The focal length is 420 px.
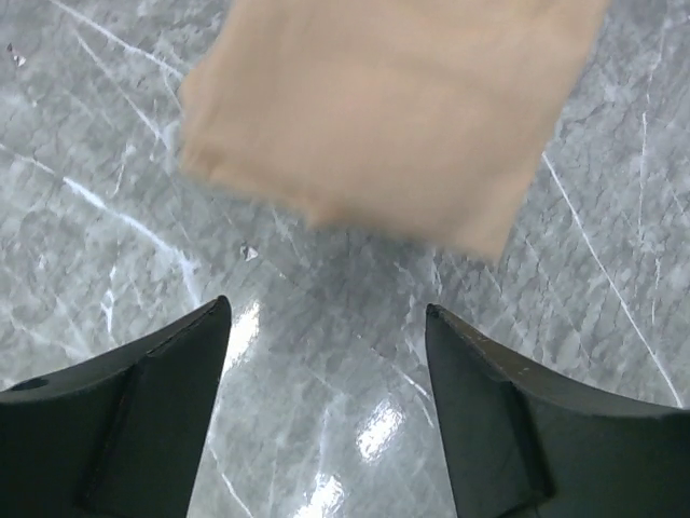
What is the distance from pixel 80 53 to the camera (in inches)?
10.80

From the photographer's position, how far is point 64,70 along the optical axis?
273mm

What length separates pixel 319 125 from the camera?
26.5cm

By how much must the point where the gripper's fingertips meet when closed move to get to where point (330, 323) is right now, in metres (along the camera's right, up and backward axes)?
(-0.003, -0.022, -0.126)

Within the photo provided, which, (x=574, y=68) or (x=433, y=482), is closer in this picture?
(x=433, y=482)

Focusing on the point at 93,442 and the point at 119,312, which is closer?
the point at 93,442

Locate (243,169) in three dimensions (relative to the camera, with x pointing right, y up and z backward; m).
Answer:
(-0.064, 0.059, -0.270)

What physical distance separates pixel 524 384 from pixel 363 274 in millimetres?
201

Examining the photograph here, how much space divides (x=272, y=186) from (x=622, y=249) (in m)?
0.247

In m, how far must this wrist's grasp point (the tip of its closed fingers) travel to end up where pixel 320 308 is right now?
0.127

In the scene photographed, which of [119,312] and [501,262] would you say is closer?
[119,312]

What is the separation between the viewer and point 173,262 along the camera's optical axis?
27.1 centimetres

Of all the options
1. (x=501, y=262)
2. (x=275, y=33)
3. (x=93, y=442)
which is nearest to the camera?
(x=93, y=442)

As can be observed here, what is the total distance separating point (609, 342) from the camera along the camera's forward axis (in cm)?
28.9

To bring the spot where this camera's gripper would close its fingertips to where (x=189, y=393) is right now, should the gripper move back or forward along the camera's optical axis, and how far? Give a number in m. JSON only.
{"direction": "back", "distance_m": 0.037}

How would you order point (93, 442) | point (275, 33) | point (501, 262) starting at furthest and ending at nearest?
point (501, 262), point (275, 33), point (93, 442)

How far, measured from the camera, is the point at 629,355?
0.289 m

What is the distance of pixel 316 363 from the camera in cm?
27.3

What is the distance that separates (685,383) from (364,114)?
287mm

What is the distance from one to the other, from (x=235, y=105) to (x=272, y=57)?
0.038m

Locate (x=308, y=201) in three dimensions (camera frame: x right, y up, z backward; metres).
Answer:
(-0.022, 0.039, -0.273)

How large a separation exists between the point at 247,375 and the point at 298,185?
126 mm

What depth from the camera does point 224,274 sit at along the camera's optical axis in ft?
0.894

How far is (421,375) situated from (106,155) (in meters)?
0.250

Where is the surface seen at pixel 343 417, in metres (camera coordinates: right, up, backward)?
(0.000, -0.100, -0.272)

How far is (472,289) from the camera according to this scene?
0.284 metres

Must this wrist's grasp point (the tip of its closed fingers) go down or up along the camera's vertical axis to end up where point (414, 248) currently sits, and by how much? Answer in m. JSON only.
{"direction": "up", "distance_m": 0.026}
